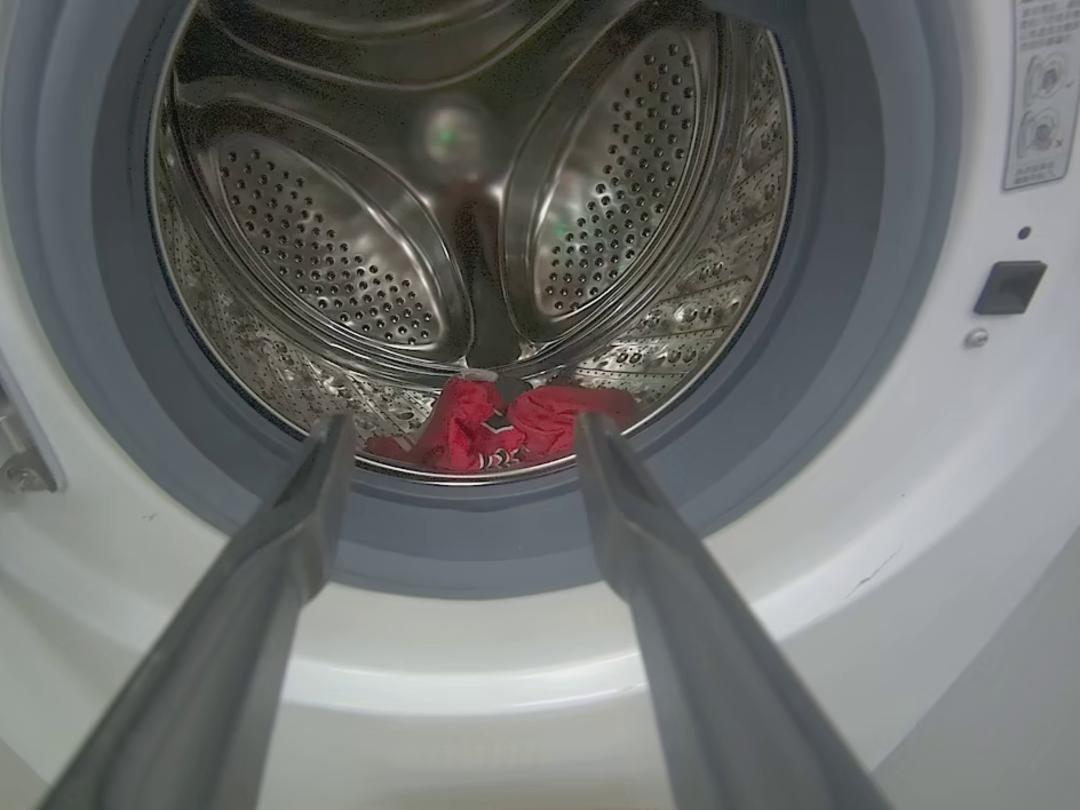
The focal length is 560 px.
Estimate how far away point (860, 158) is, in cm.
20.2
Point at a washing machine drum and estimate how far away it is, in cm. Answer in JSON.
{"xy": [357, 198], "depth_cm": 56.6}
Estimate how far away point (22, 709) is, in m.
0.312
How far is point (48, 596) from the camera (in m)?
0.262
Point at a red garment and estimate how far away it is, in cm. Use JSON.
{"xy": [546, 410], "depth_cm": 40.6}
